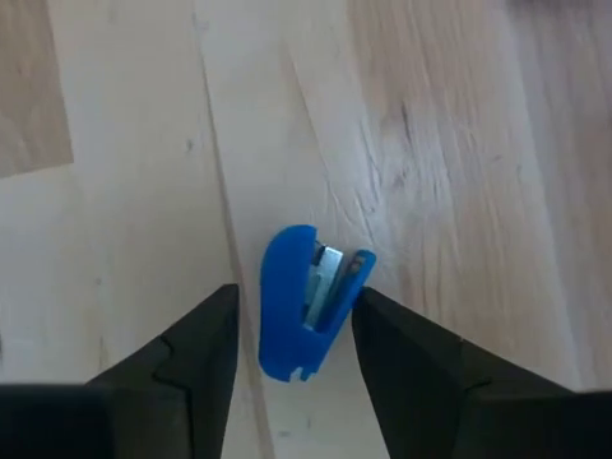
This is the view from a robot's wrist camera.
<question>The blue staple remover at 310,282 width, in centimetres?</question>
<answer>2.3cm</answer>
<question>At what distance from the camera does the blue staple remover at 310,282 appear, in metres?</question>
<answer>0.104m</answer>
